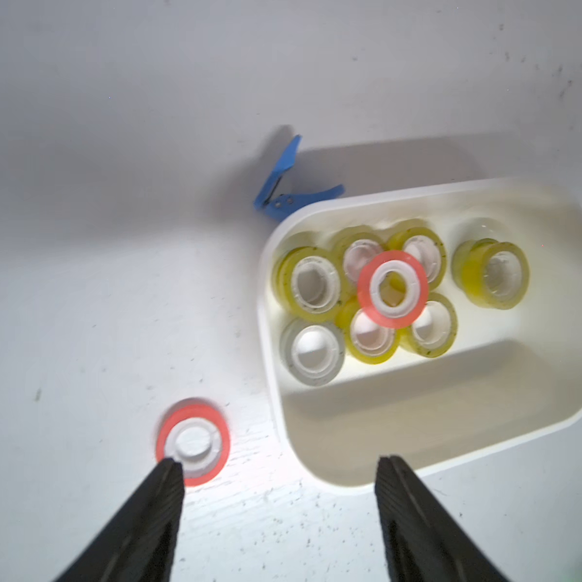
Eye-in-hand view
pre-approach end effector alignment for the speckled yellow roll located at (x=418, y=241) = Right: 4.3 in, then up: 0.0 in.
jaw alignment to the blue clip = Left: 0.2 in, then up: 1.2 in.
fingertips to the tape located at (x=489, y=263) = 9.7 in.
